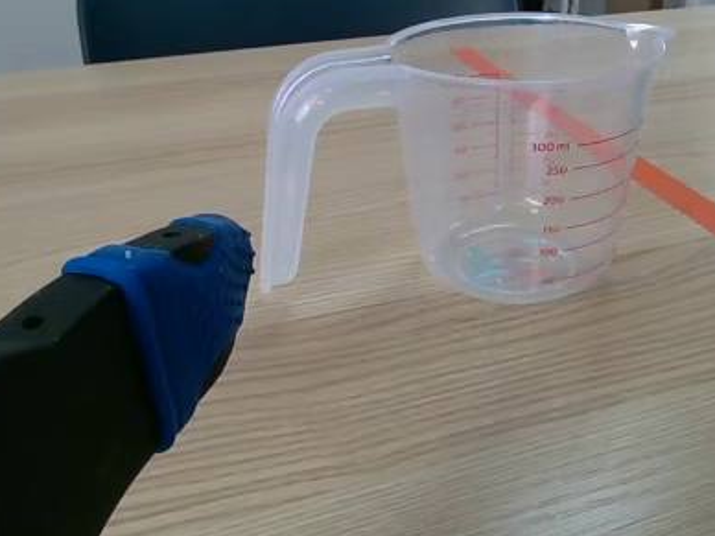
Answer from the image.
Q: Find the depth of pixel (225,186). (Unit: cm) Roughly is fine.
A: Roughly 36 centimeters
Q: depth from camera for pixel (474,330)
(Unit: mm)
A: Roughly 247 millimeters
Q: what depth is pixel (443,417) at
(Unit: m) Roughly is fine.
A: Roughly 0.21 meters
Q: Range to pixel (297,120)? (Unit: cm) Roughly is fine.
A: Roughly 25 centimeters
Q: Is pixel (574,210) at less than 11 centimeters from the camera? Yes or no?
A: No
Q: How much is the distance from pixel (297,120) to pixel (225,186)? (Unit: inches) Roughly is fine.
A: Roughly 5 inches
